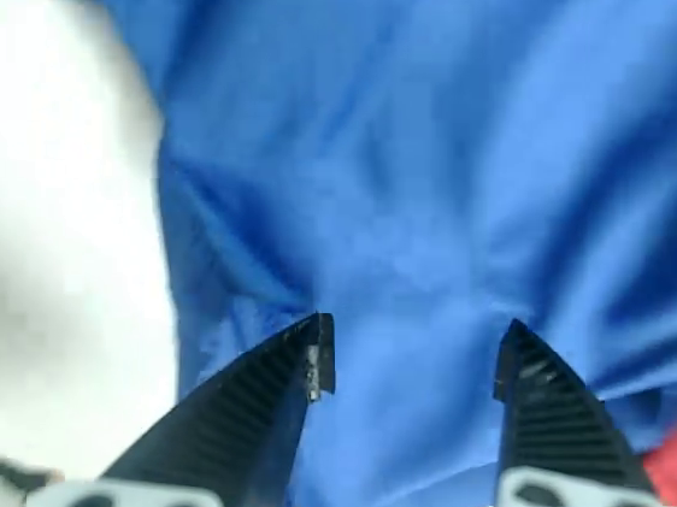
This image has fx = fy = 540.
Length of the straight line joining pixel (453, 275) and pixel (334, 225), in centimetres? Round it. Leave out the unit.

3

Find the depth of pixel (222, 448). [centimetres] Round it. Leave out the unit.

9

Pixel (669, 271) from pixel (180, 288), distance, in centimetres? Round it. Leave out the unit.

13

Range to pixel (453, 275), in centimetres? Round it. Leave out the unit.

14

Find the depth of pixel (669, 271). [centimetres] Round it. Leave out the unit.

14

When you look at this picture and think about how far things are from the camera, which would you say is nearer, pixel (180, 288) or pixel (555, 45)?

pixel (555, 45)

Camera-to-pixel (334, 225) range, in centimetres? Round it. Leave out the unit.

14

